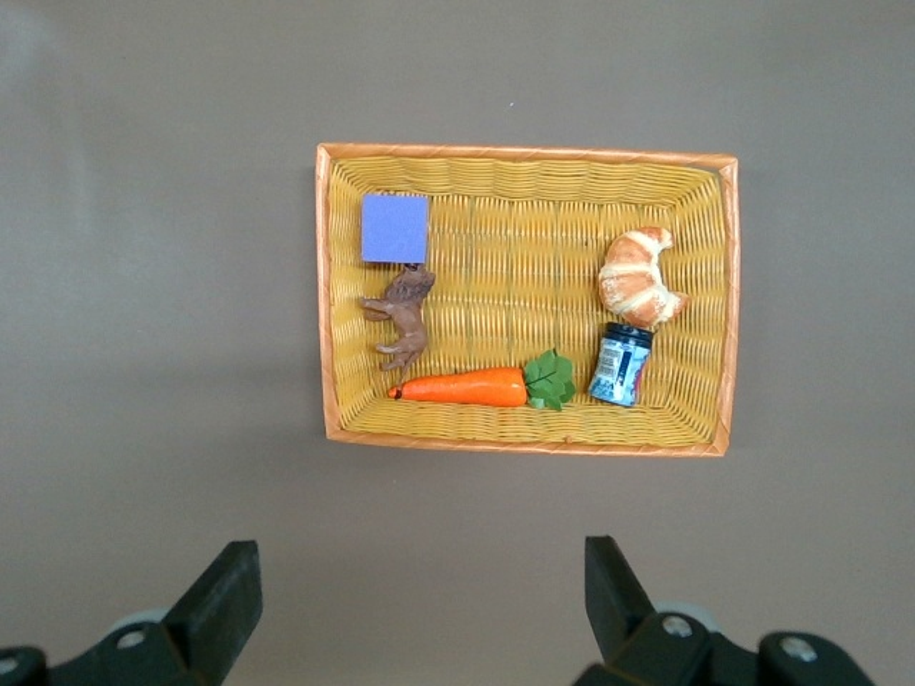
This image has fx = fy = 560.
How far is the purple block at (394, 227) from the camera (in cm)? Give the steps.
Actual size ≈ 6.0 cm
Edges: (393, 261), (395, 195)
Size in the image = √((395 − 393)² + (261 − 195)²) = 66 px
Depth = focal length × actual size / size in the image = 560 × 6.0 / 66 = 50.9 cm
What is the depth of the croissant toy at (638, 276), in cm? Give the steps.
Actual size ≈ 9.5 cm
Edges: (626, 233), (653, 327)
Size in the image = √((653 − 626)² + (327 − 233)²) = 98 px
Depth = focal length × actual size / size in the image = 560 × 9.5 / 98 = 54.3 cm
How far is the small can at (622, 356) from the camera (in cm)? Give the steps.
Actual size ≈ 7.7 cm
Edges: (610, 402), (631, 326)
Size in the image = √((631 − 610)² + (402 − 326)²) = 79 px
Depth = focal length × actual size / size in the image = 560 × 7.7 / 79 = 54.6 cm
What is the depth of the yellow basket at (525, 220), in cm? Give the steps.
Actual size ≈ 39.6 cm
Edges: (318, 294), (739, 305)
Size in the image = √((739 − 318)² + (305 − 294)²) = 421 px
Depth = focal length × actual size / size in the image = 560 × 39.6 / 421 = 52.7 cm
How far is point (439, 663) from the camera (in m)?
0.61
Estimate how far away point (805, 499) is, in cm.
59.2
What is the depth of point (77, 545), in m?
0.61
